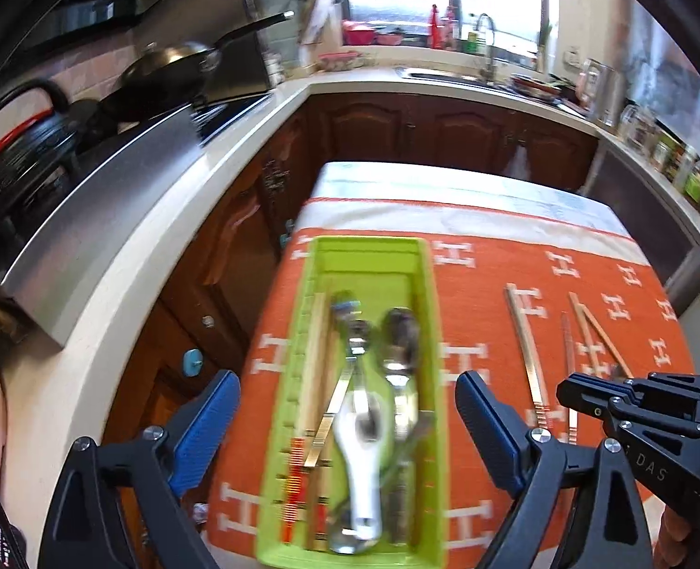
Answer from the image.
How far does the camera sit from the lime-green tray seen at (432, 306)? 23.8 cm
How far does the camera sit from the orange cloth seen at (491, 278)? 31.4 cm
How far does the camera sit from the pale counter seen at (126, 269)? 21.3 cm
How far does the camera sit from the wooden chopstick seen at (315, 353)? 25.5 cm
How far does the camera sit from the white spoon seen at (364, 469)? 17.5 cm
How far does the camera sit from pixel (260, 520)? 12.8 cm
